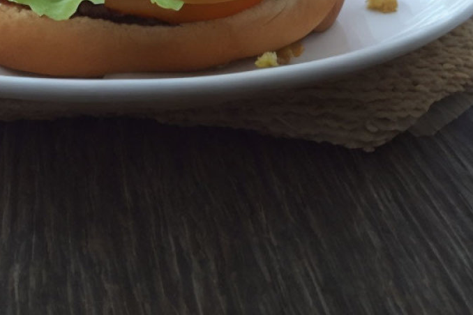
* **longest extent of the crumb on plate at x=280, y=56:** 0.014 m
